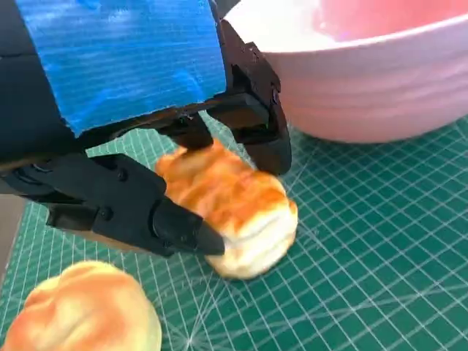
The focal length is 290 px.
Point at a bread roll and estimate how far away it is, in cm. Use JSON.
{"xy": [93, 307], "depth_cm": 12.5}
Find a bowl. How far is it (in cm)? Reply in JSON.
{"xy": [373, 71], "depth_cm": 11.8}
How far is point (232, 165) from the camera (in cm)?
16.0
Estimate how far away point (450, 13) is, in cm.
20.8
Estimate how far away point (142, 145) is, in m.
0.301
